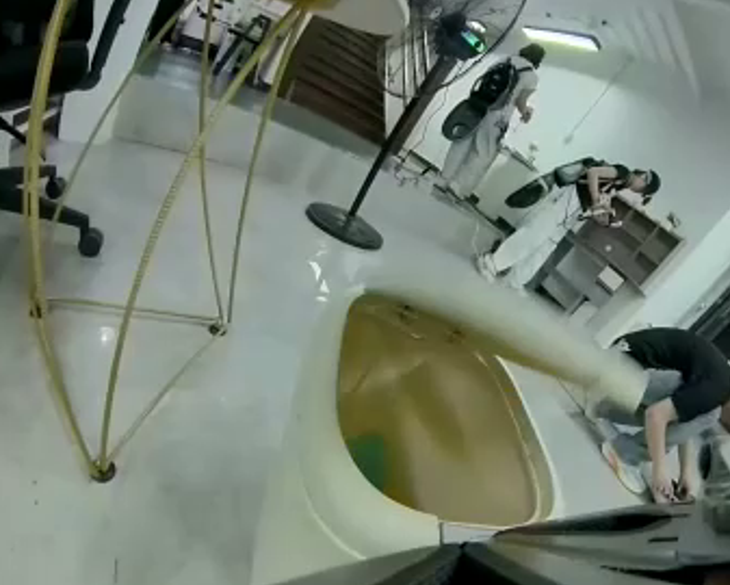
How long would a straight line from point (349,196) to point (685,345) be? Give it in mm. 1924 mm.
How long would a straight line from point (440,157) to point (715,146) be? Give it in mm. 3631 mm.
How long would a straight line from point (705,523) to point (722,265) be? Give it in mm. 4455 mm.
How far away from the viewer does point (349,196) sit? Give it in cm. 208.3 cm.
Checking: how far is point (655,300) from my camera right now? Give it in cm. 222.7 cm.
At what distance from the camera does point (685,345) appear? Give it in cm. 87.3 cm.
